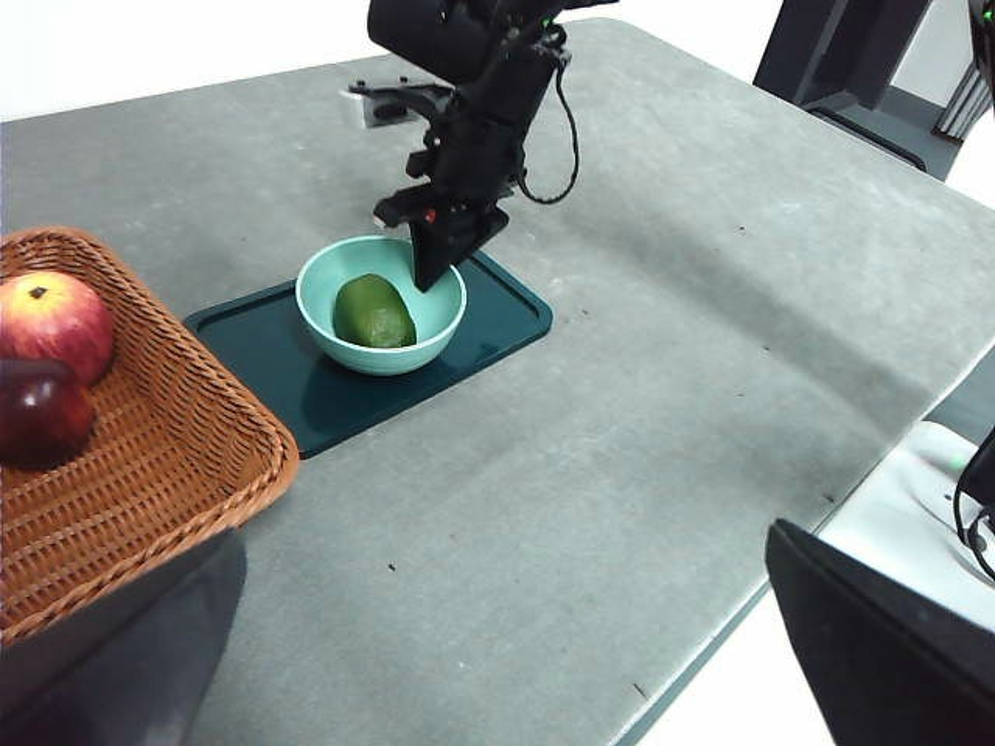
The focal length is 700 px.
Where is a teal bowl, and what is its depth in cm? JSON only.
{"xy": [437, 311], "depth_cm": 55.2}
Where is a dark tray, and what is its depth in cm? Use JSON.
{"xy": [327, 403], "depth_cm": 50.7}
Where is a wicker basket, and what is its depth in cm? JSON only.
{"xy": [188, 457], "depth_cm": 44.7}
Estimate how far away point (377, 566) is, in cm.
42.6
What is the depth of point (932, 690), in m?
0.080
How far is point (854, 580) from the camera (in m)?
0.097
